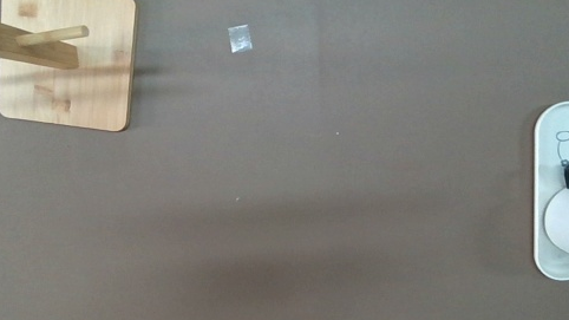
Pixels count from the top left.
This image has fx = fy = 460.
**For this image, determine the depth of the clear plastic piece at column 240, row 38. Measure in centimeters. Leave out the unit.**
54.1

